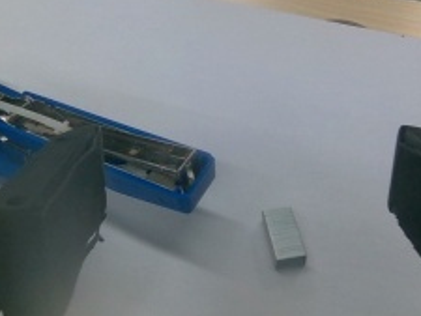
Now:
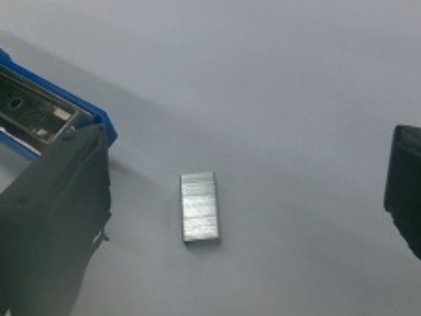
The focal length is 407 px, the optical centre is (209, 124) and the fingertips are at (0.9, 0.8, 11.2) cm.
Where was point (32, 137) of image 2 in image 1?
[156, 171]
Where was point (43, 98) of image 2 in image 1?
[160, 144]
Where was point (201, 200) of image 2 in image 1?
[284, 228]
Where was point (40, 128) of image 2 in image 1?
[161, 164]
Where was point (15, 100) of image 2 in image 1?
[134, 148]
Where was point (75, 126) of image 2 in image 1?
[192, 162]
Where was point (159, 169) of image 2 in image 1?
[241, 211]
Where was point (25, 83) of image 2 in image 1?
[140, 135]
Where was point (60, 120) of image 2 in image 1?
[178, 159]
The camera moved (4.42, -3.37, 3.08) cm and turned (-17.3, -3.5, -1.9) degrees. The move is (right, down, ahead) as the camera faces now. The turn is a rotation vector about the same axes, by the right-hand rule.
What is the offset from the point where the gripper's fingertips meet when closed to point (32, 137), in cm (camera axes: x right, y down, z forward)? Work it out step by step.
In image 1: (156, 171)
Lens distortion: small
With the camera's turn undone = (156, 171) rotated by (17.3, 3.5, 1.9) degrees = (181, 46)
Shift in x = 181 - 32 = 149 px
Pixels from centre = 181 - 209 = -28 px
Depth = (focal length · move right - pixels from centre · move ahead) / shift = (407 · 4.42 - (-28) · 3.08) / 149 = (1798.94 - (-86.24)) / 149 = 1885.18 / 149 = 12.7 cm
Right of the camera = (x - centre x) · depth / focal length = (32 - 209) · 12.7 / 407 = -5.5 cm
Down from the camera = (y - centre y) · depth / focal length = (137 - 124) · 12.7 / 407 = 0.4 cm
Offset = (right, down, depth) - fingertips = (-5.5, 0.4, 12.7) - (0.9, 0.8, 11.2) = (-6.4, -0.4, 1.5) cm
Would the fingertips close on that exact spot? no
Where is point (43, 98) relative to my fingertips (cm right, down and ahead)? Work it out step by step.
In image 1: (160, 144)
Lens distortion: small
With the camera's turn undone = (160, 144) rotated by (17.3, 3.5, 1.9) degrees = (186, 18)
Shift in x = 186 - 43 = 143 px
Pixels from centre = 186 - 209 = -23 px
Depth = (focal length · move right - pixels from centre · move ahead) / shift = (407 · 4.42 - (-23) · 3.08) / 143 = (1798.94 - (-70.84)) / 143 = 1869.78 / 143 = 13.1 cm
Right of the camera = (x - centre x) · depth / focal length = (43 - 209) · 13.1 / 407 = -5.3 cm
Down from the camera = (y - centre y) · depth / focal length = (98 - 124) · 13.1 / 407 = -0.8 cm
Offset = (right, down, depth) - fingertips = (-5.3, -0.8, 13.1) - (0.9, 0.8, 11.2) = (-6.2, -1.6, 1.9) cm
Would the fingertips close on that exact spot? no
